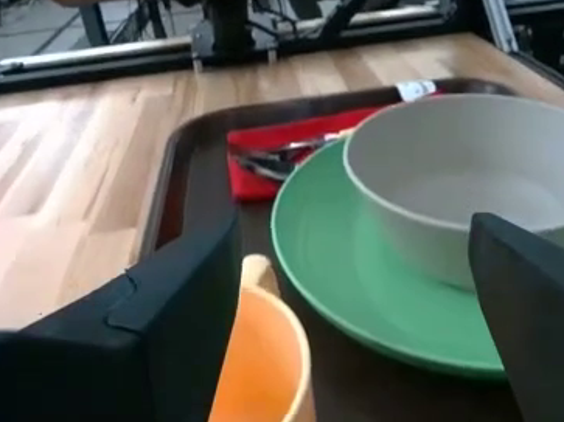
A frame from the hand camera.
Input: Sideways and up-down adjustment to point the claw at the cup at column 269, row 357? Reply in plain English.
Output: 3.1 centimeters left and 9.7 centimeters down in the gripper's own frame.
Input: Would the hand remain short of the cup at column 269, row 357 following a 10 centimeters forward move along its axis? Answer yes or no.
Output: No.
